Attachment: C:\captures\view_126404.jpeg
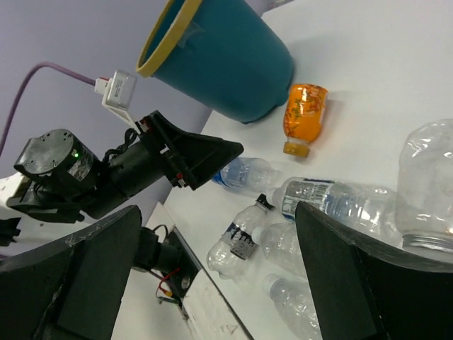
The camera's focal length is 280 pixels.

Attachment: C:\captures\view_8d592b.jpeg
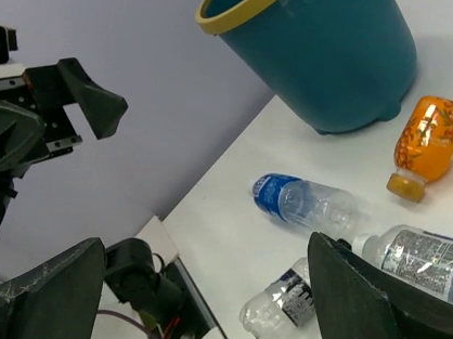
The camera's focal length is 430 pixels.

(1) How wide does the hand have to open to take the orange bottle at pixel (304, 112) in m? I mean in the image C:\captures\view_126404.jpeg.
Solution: Close to 0.063 metres.
